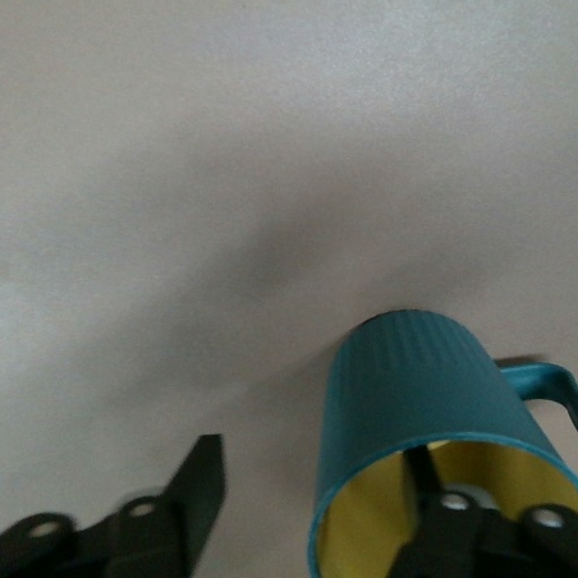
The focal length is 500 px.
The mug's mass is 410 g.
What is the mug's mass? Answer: The mug's mass is 410 g.
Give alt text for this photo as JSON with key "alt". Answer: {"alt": "A teal mug with a yellow interior on a pale surface, with one black gripper finger inside it and another to its left."}
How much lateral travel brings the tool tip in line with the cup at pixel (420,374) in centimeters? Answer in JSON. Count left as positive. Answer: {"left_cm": -3.5}
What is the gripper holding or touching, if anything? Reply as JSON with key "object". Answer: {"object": "mug"}
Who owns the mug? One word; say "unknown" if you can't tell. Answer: Unknown
